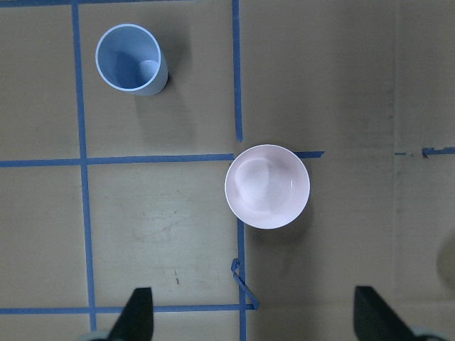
| the pink bowl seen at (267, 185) depth estimate | 51 cm. |
| the pink bowl sideways correction | Right by 5 cm. |
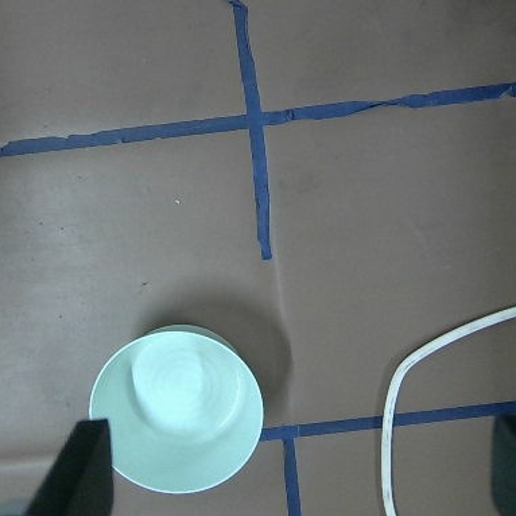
| the mint-green bowl seen at (175, 410) depth estimate | 47 cm. |
| the mint-green bowl seen at (175, 410) sideways correction | Left by 7 cm. |
